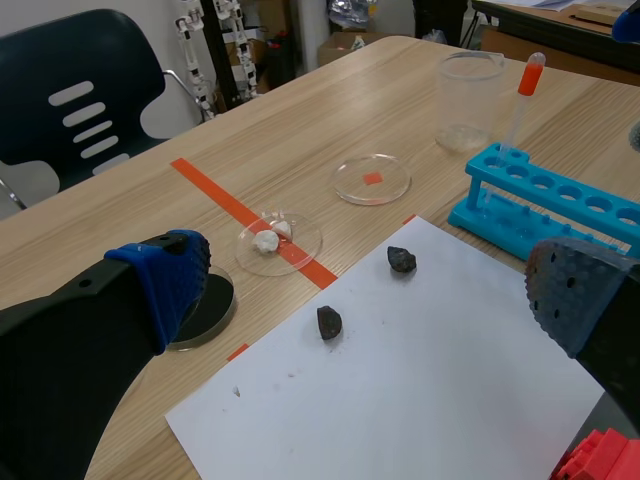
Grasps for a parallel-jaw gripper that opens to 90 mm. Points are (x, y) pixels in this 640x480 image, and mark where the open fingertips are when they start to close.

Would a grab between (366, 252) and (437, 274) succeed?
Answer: Yes

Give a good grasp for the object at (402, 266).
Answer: [[392, 284], [408, 247]]

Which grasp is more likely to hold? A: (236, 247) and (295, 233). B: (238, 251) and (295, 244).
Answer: B

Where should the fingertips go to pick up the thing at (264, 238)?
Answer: [[260, 226], [268, 268]]

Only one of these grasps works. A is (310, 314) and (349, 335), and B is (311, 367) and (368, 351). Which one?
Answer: A

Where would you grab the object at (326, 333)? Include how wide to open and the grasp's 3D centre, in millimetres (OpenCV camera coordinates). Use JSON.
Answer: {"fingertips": [[307, 331], [354, 320]], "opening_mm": 40, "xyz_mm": [6, 65, 326]}

